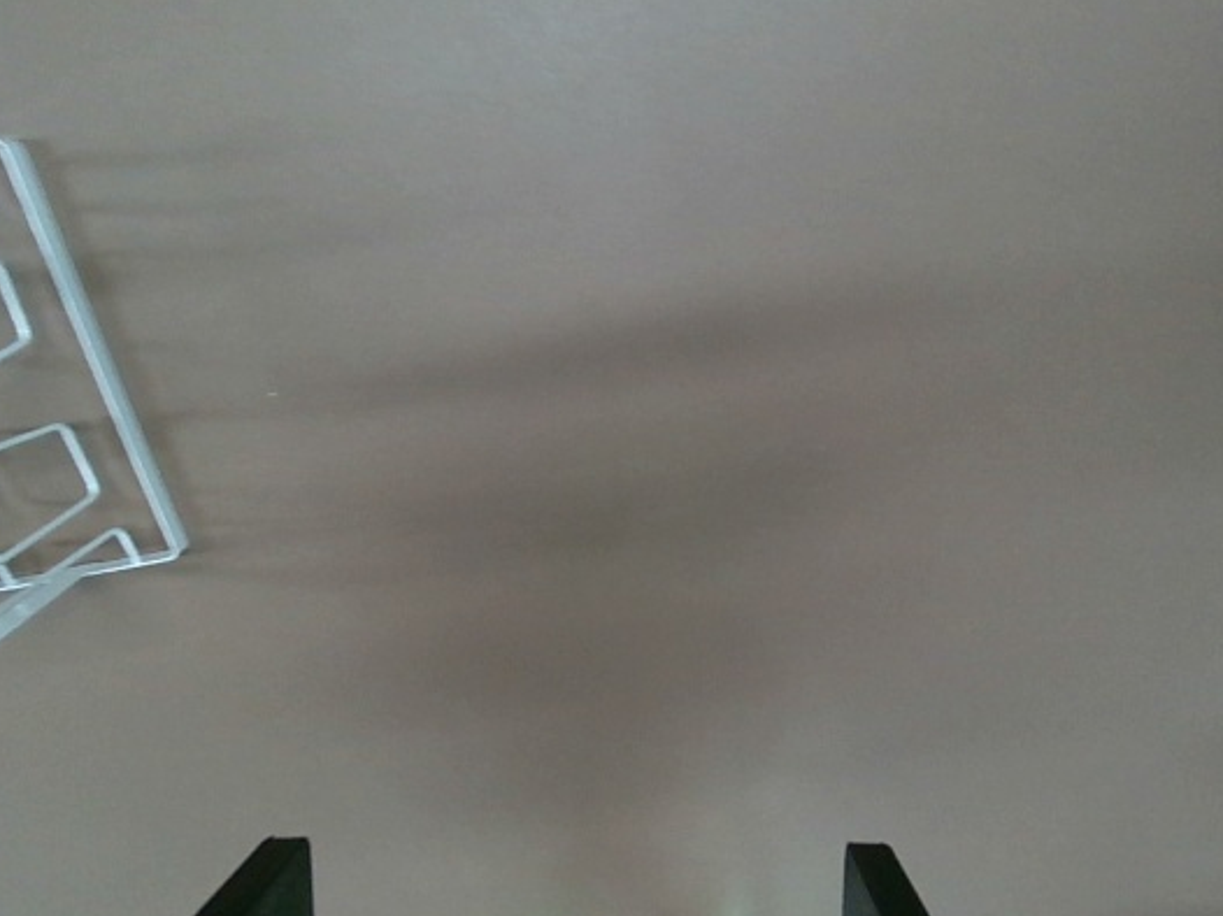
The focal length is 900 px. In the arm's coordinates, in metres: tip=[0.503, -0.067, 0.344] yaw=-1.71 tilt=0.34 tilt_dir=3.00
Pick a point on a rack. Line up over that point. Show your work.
Rack: pixel (105, 380)
Where the gripper would land: (617, 358)
Error right in the picture ≈ -0.277 m
Error up in the picture ≈ -0.004 m
Picture right, in the arm's axes = (cos(yaw), sin(yaw)) = (cos(-1.71), sin(-1.71)) = (-0.139, -0.990)
Picture up, in the arm's axes = (-sin(yaw), cos(yaw)) = (0.990, -0.139)
Move = error right * picture right + error up * picture up = -0.277 * (-0.139, -0.990) + (-0.004) * (0.990, -0.139) = (0.035, 0.275) m
Target = tip + move = (0.503, -0.067) + (0.035, 0.275) = (0.538, 0.208) m
Distance to move = sqrt(0.035^2 + 0.275^2) = 0.277 m
Lined up to begin with (within 0.02 m)? 0.277 >= 0.02, so no
